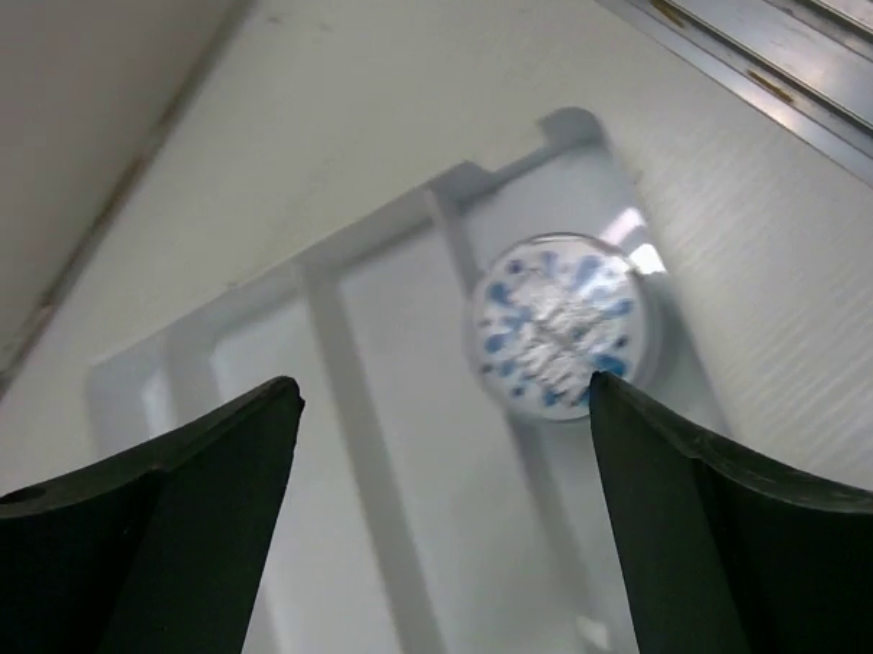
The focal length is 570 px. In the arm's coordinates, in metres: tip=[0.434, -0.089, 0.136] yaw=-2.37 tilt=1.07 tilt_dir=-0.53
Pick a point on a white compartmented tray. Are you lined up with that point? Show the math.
White compartmented tray: pixel (442, 527)
Going straight down, the gripper lands at: (509, 386)
Error right in the image ≈ -0.063 m
Error up in the image ≈ -0.066 m
Image right, in the arm's axes = (cos(yaw), sin(yaw)) = (cos(-2.37), sin(-2.37)) = (-0.717, -0.697)
Image up, in the arm's axes = (-sin(yaw), cos(yaw)) = (0.697, -0.717)
Move = error right × image right + error up × image up = -0.063 × (-0.717, -0.697) + (-0.066) × (0.697, -0.717) = (-0.001, 0.091) m
New position = tip + move = (0.434, -0.089) + (-0.001, 0.091) = (0.433, 0.002) m
Length of the move = √((-0.001)² + 0.091²) = 0.091 m
Lined up (within 0.02 m)? 0.091 ≥ 0.02, so no
